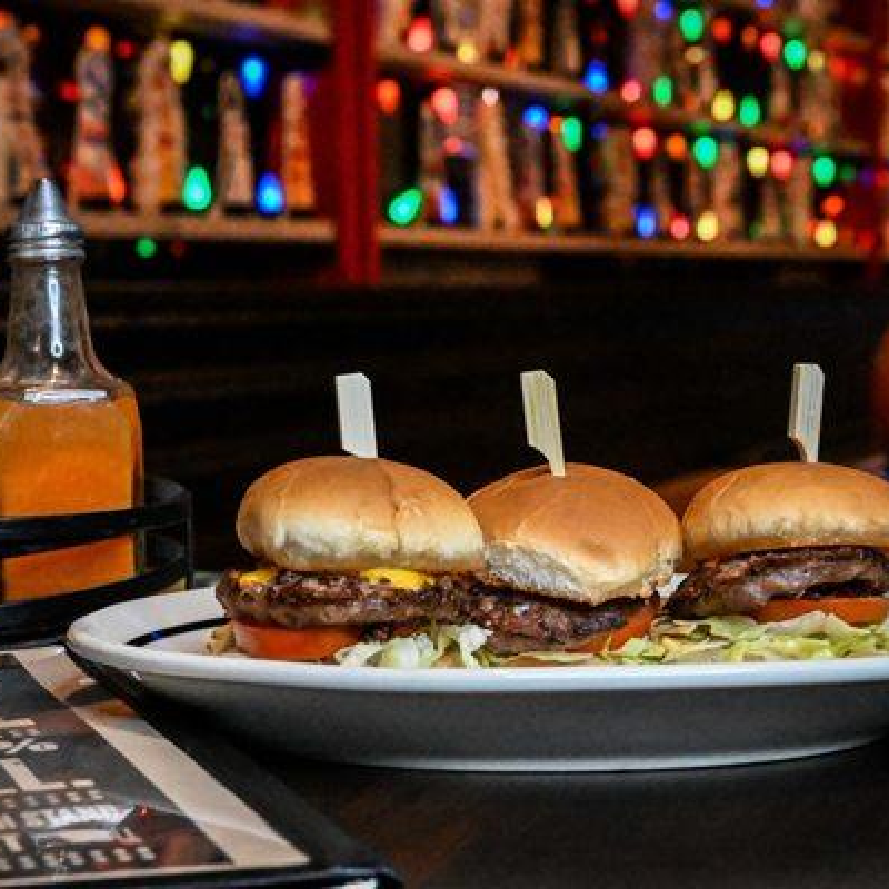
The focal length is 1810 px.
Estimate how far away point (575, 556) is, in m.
0.861
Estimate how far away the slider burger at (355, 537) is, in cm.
83.5
